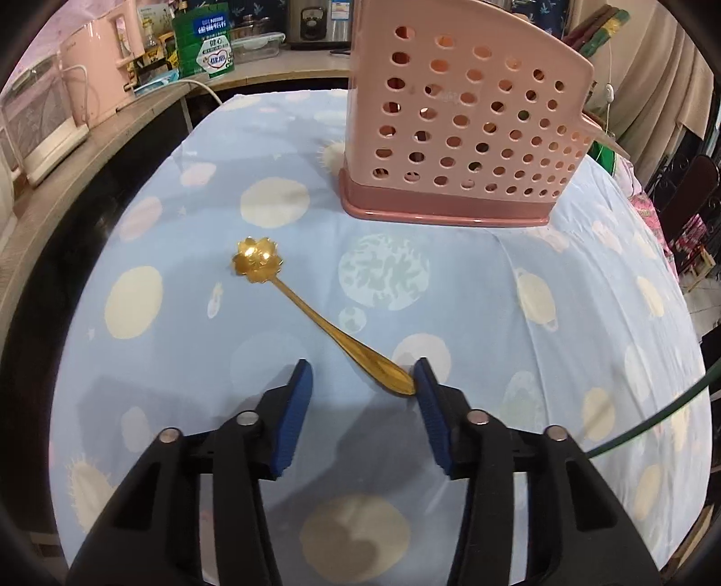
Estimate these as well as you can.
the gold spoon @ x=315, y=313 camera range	13.7 cm
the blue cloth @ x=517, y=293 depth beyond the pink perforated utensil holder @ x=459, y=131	2.7 cm
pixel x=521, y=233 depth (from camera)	18.2 cm
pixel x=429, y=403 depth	9.3 cm
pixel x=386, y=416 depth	11.4 cm
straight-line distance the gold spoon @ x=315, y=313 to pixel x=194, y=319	6.7 cm
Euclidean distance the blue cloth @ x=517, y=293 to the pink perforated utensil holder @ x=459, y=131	10.2 cm
